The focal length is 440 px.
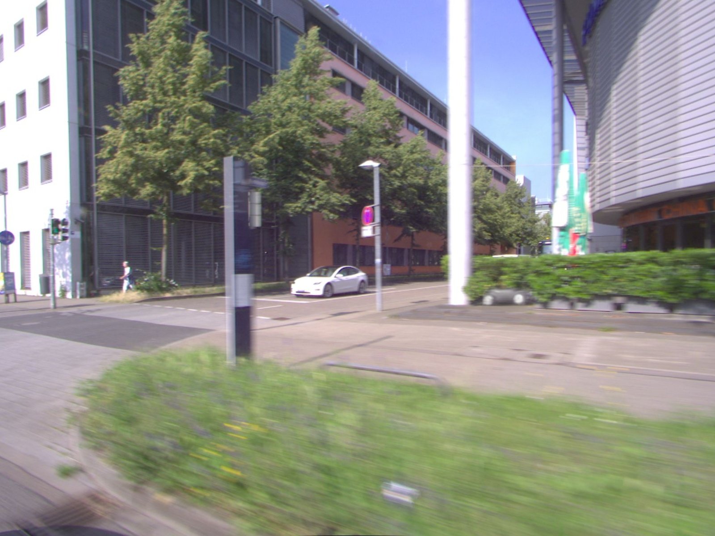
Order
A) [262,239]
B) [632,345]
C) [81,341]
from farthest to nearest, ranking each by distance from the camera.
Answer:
[262,239] > [81,341] > [632,345]

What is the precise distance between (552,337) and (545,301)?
2.36m

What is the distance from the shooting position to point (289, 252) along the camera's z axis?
26.3 m

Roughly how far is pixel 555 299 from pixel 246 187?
806cm

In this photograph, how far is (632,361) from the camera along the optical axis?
6.28 m

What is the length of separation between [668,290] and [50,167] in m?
25.7

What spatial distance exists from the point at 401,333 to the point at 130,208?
1840cm

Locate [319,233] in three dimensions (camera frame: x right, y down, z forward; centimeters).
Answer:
(-303, -262, 3516)

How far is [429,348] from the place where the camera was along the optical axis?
7623mm

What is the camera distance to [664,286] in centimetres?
919

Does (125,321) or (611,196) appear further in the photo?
(611,196)

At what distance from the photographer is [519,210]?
66.5 m

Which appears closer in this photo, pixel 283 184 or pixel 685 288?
pixel 685 288

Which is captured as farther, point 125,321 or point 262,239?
point 262,239

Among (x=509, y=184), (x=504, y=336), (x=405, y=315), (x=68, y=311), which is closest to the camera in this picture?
(x=504, y=336)

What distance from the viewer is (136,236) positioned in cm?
2248

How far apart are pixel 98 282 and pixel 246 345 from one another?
18.7 metres

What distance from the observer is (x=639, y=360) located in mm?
6262

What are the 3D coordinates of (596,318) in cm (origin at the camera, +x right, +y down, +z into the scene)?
(534, 109, 987)

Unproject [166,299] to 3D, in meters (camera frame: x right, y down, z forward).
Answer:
(-8.19, 1.29, 18.65)

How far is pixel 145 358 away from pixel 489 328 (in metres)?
6.89

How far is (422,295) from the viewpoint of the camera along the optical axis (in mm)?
21887

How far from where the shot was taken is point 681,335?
844cm
